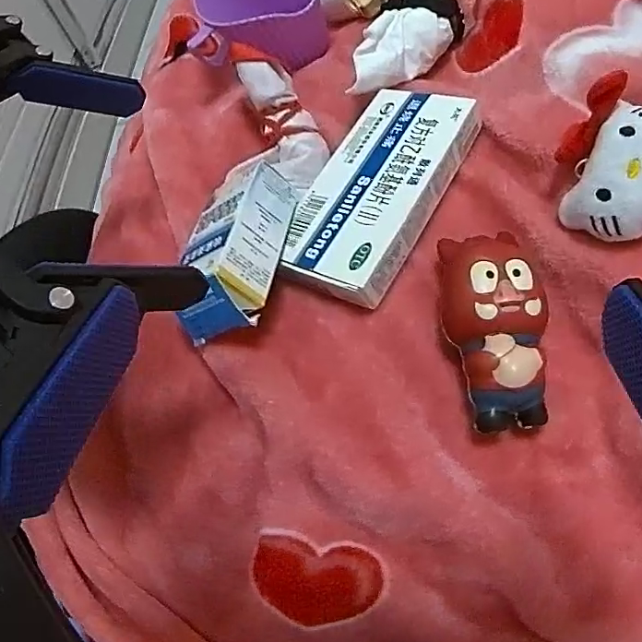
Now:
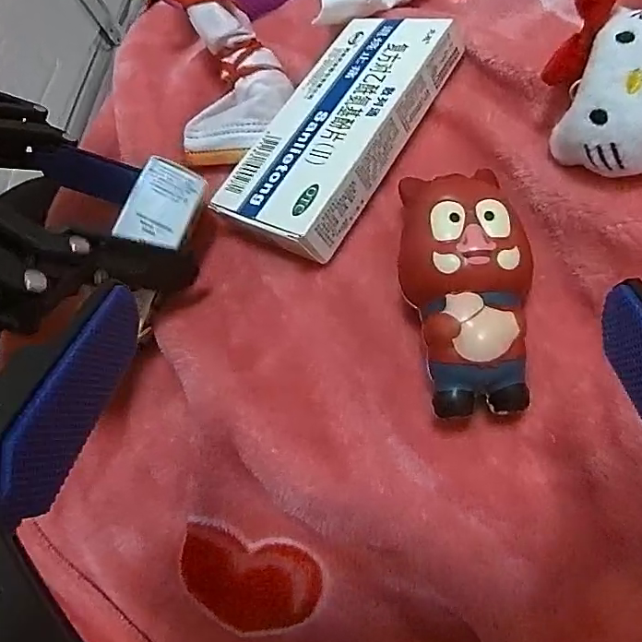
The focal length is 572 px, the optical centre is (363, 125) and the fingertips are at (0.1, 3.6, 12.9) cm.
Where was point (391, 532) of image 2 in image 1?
[445, 527]
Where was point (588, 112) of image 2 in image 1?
[594, 190]
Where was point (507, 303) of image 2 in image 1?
[533, 341]
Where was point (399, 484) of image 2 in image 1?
[450, 488]
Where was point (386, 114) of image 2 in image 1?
[425, 184]
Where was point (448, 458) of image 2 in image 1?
[484, 466]
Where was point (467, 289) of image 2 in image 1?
[502, 331]
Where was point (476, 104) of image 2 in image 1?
[494, 174]
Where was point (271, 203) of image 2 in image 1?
[327, 257]
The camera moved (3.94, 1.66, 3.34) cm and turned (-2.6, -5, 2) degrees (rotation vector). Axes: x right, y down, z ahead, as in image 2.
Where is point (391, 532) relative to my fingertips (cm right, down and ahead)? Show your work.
Match in image 1: (445, 527)
Lens distortion: too large to triangulate
Estimated depth ≈ 13.1 cm
Right of the camera ≈ 0.8 cm
Down from the camera ≈ 11.5 cm
Offset = (right, down, depth) − fingertips = (0.8, 11.5, 13.1) − (0.1, 3.6, 12.9) = (0.7, 7.9, 0.2) cm
Between the fingers? no
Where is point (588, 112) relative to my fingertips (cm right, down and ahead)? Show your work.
Match in image 1: (594, 190)
Lens distortion: too large to triangulate
Estimated depth ≈ 16.9 cm
Right of the camera ≈ 7.0 cm
Down from the camera ≈ -0.4 cm
Offset = (right, down, depth) − fingertips = (7.0, -0.4, 16.9) − (0.1, 3.6, 12.9) = (6.9, -4.0, 4.0) cm
Between the fingers? no
